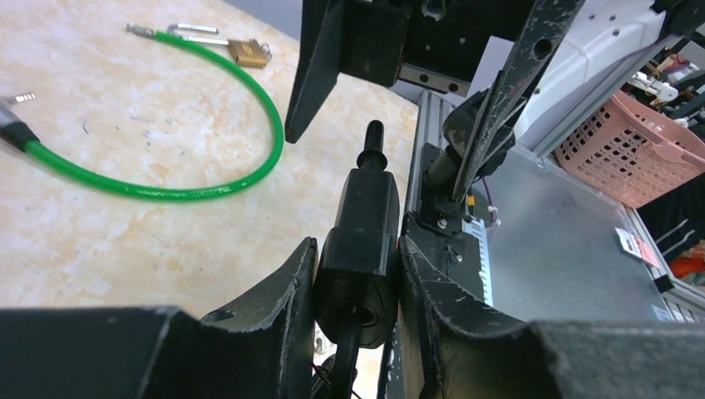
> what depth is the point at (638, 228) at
786 mm
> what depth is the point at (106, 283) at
280 mm
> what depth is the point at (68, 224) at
296 mm
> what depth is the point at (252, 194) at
399 mm
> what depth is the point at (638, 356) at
32 mm
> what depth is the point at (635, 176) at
779 mm
